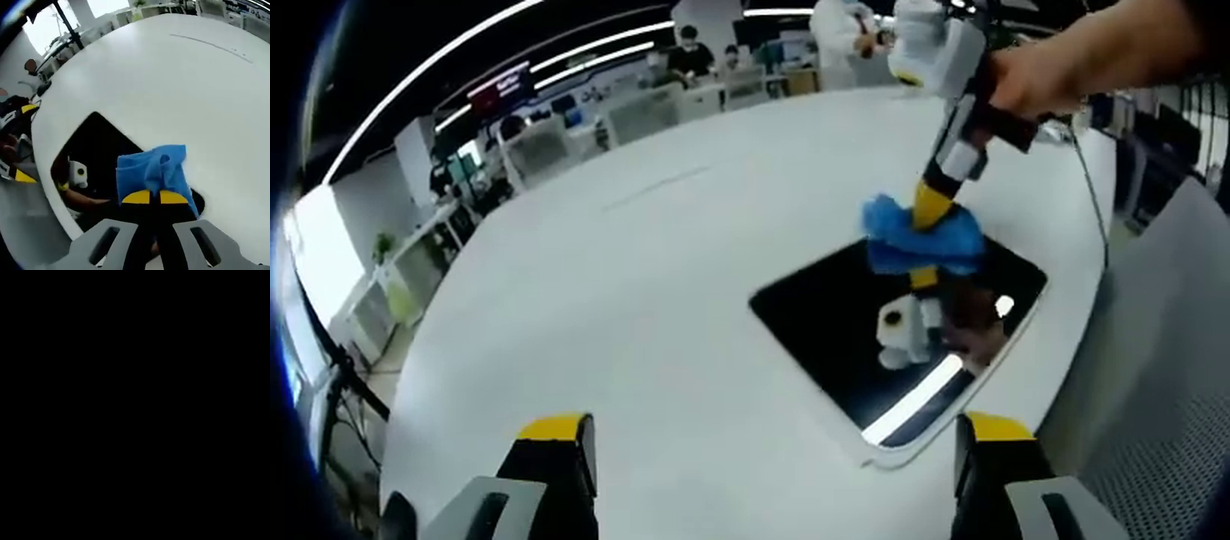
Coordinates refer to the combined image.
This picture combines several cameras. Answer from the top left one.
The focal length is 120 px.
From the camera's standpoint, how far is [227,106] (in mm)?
145

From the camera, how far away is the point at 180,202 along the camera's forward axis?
78mm

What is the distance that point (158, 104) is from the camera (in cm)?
18.1

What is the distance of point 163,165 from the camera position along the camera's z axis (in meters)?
0.110

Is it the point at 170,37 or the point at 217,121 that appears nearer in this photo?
the point at 217,121

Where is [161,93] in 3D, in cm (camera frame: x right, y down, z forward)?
(4.3, -7.0, 19.0)

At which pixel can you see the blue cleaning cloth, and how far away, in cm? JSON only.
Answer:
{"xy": [153, 171], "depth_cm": 10.9}

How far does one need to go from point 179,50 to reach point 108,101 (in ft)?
0.751

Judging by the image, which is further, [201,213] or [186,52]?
[186,52]

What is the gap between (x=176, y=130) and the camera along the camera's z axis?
0.154 metres

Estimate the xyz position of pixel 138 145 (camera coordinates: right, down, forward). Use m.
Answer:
(0.004, 0.015, 0.161)

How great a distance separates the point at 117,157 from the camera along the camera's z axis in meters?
0.159

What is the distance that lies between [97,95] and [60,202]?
0.227 meters

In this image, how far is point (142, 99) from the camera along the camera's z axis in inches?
7.66

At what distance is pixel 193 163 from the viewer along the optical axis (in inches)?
5.14

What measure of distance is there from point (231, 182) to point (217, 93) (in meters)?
0.146

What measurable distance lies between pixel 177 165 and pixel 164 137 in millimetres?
49

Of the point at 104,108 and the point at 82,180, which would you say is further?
the point at 104,108
